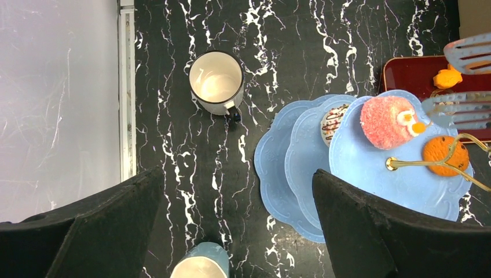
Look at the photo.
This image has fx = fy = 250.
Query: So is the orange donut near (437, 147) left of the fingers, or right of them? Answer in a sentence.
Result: Horizontally, the orange donut near (437, 147) is offset from the gripper to the right.
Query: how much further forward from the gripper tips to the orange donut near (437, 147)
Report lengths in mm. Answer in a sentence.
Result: The forward distance from the fingertips along the gripper's axis to the orange donut near (437, 147) is 83 millimeters.
